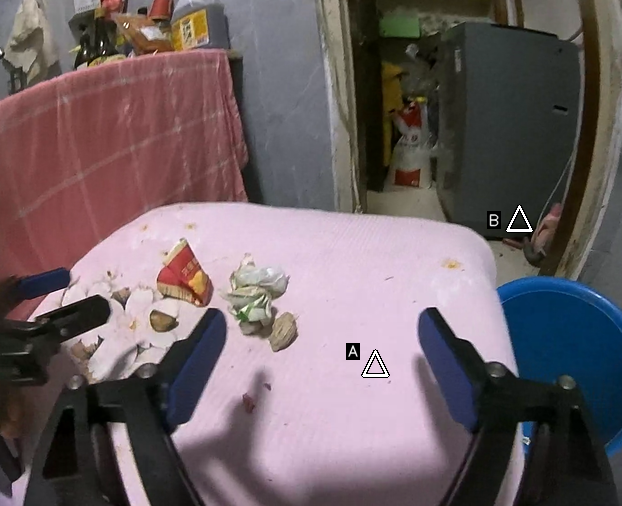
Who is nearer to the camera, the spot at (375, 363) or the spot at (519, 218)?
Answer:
spot at (375, 363)
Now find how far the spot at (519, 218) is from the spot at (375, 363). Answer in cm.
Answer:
110.7
